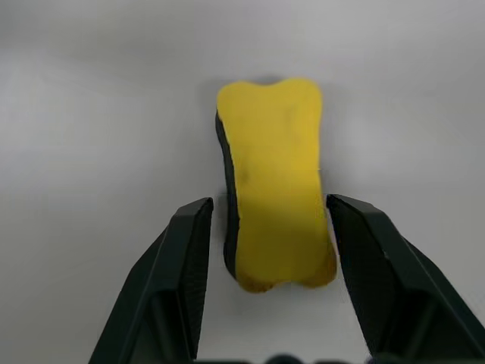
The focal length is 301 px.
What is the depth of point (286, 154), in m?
0.100
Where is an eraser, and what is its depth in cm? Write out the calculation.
Position in the image: (277, 182)
Edge pixels: (265, 85), (282, 284)
Size in the image = sqrt((282 - 265)**2 + (284 - 85)**2) = 200 px
Real size ~ 6.7 cm
Depth = focal length * real size / size in the image = 301 * 6.7 / 200 = 10.1 cm
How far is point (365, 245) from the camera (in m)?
0.075
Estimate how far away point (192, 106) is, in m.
0.120
